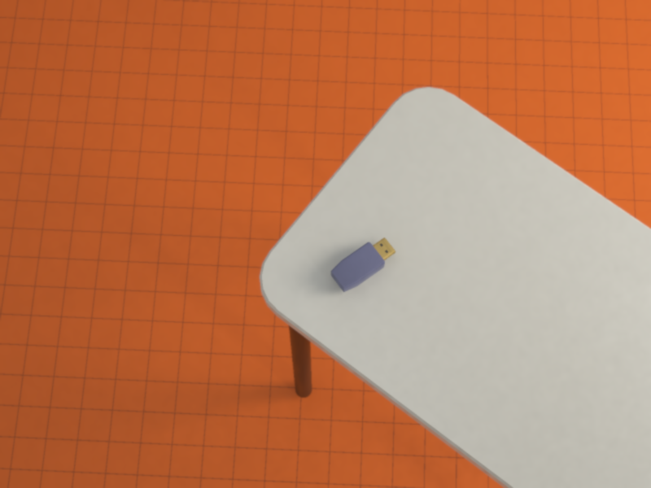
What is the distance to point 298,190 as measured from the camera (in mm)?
716

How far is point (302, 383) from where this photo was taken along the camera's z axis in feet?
2.080

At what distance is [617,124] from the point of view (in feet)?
2.402

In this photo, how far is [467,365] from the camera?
46.7cm

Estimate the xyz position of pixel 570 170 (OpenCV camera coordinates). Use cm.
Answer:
(15.7, -4.7, 72.1)

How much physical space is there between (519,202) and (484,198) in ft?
0.050

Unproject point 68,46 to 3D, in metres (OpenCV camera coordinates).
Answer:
(-0.170, -0.131, 0.748)

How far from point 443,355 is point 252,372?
0.760ft

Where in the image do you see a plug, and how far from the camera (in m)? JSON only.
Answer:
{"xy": [361, 264], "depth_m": 0.473}

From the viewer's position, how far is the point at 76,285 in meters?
0.695

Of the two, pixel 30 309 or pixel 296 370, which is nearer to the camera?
pixel 296 370

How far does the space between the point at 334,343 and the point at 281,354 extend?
0.216 m

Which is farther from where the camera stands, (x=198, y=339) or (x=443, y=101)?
(x=198, y=339)

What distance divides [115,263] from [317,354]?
138 mm

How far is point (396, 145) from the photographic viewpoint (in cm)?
49.8

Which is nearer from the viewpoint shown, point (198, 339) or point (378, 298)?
point (378, 298)

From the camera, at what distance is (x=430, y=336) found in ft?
1.544

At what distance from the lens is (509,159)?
1.630 ft
